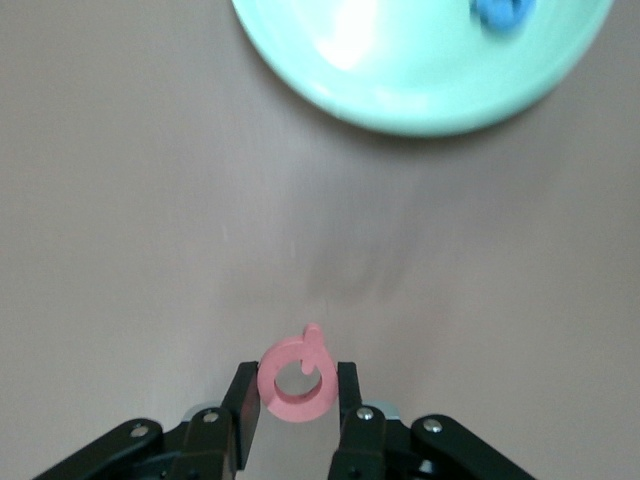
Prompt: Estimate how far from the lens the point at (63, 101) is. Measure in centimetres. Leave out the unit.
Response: 21.6

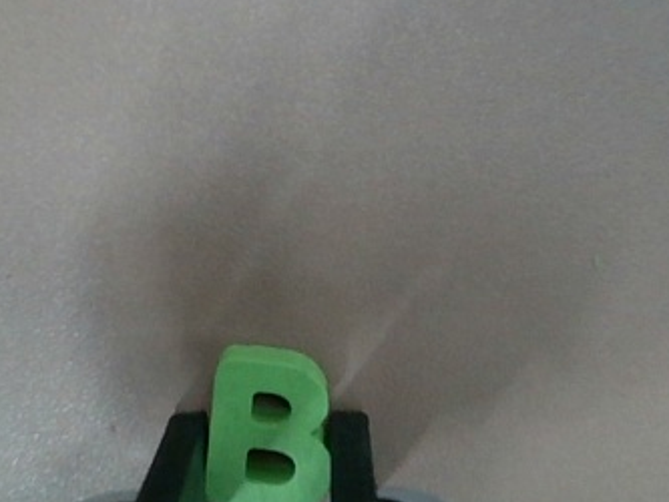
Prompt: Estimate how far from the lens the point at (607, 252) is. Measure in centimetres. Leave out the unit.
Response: 15.4

